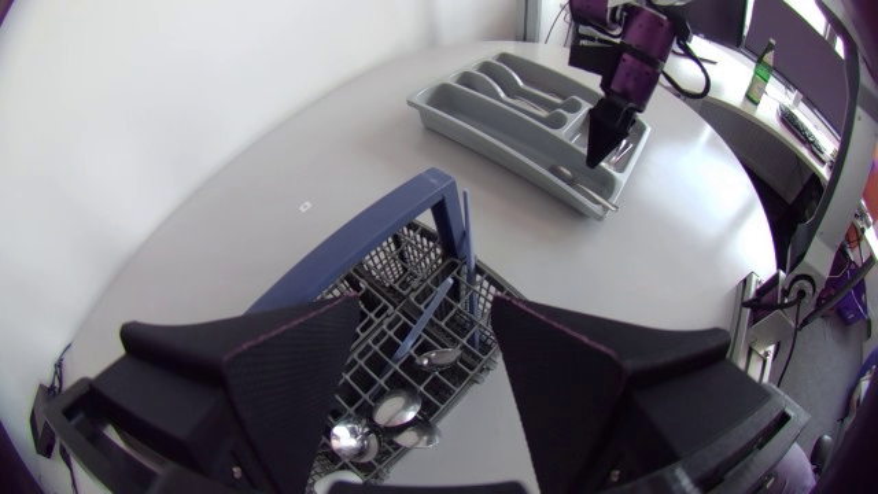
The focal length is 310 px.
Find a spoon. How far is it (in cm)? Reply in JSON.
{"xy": [434, 361], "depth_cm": 15.8}
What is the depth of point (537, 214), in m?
0.40
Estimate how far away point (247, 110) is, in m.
0.54
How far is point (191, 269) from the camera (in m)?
0.40
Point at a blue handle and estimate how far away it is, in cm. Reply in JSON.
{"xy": [428, 192], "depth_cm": 15.3}
